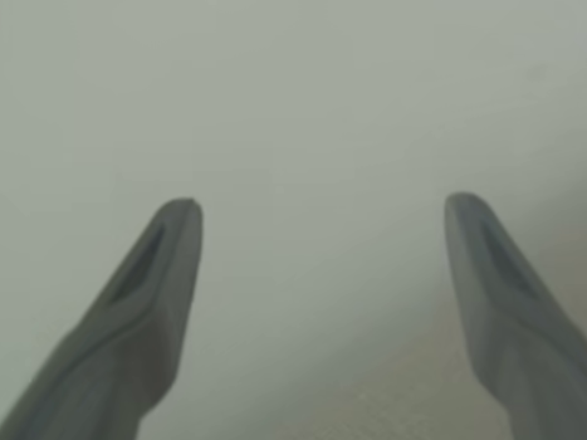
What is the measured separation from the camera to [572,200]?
27.93 inches

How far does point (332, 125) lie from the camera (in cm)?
54.2

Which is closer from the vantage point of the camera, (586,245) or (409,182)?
(586,245)

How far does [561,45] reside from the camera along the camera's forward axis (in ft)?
2.063

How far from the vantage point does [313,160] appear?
1.788ft

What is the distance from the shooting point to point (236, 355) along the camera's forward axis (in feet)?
1.878

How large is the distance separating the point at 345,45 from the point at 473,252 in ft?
1.517

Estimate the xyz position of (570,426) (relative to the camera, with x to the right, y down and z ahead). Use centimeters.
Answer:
(2.9, 2.2, 6.4)

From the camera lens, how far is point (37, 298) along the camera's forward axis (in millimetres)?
482

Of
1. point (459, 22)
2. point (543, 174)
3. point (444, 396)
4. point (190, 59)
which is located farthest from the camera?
point (543, 174)

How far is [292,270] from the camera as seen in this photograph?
1.871ft

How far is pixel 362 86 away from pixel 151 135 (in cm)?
18.9

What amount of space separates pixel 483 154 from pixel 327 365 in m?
0.269

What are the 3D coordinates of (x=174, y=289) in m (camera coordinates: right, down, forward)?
(-0.017, 0.010, 0.093)

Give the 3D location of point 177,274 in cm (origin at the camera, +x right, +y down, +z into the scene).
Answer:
(-1.7, 0.8, 9.5)

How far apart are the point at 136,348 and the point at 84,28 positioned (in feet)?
1.331

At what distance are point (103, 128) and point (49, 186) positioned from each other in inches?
2.22

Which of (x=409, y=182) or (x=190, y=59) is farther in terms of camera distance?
(x=409, y=182)

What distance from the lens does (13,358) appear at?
48.9 centimetres

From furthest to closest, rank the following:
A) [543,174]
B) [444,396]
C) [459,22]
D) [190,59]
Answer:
1. [543,174]
2. [459,22]
3. [190,59]
4. [444,396]

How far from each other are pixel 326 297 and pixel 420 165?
0.518 feet

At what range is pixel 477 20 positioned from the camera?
0.573 m

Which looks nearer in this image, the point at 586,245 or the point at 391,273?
the point at 586,245
